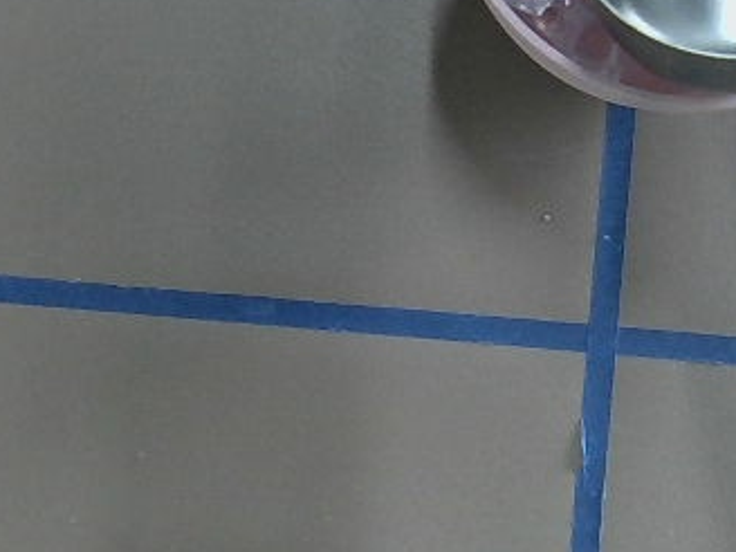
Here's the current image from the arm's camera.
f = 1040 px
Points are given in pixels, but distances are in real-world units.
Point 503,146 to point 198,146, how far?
10.9 centimetres
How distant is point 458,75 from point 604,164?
6.1 centimetres
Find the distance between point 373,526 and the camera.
35.8 centimetres
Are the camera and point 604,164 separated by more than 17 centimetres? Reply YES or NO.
YES
